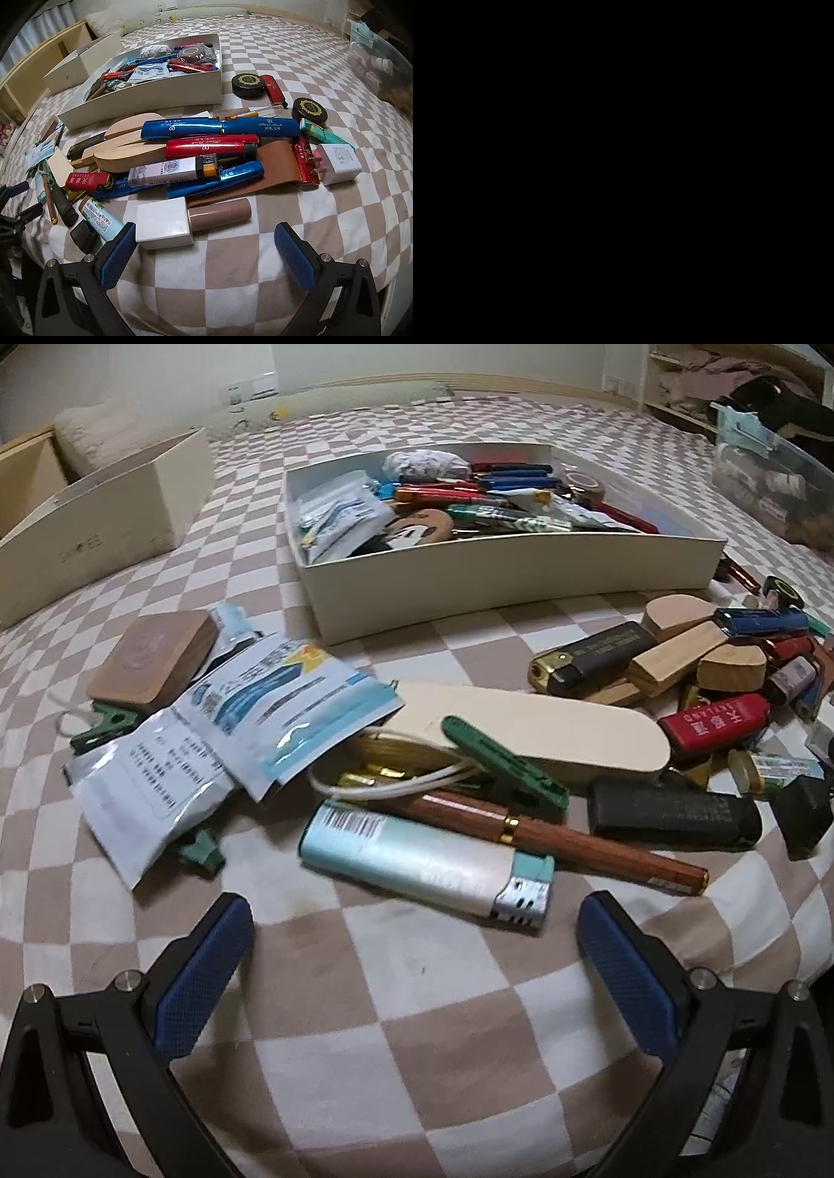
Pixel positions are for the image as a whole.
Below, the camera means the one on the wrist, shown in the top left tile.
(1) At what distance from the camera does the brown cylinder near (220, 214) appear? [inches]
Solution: The brown cylinder near (220, 214) sits 4.4 inches from the camera.
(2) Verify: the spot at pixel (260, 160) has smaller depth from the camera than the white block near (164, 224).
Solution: No
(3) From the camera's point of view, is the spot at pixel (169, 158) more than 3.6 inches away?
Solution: Yes
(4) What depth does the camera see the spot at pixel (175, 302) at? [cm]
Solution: The spot at pixel (175, 302) has a depth from the camera of 9.1 centimeters.
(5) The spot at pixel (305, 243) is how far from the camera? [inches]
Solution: The spot at pixel (305, 243) appears at a camera distance of 3.0 inches.
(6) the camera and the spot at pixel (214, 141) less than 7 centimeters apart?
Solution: No
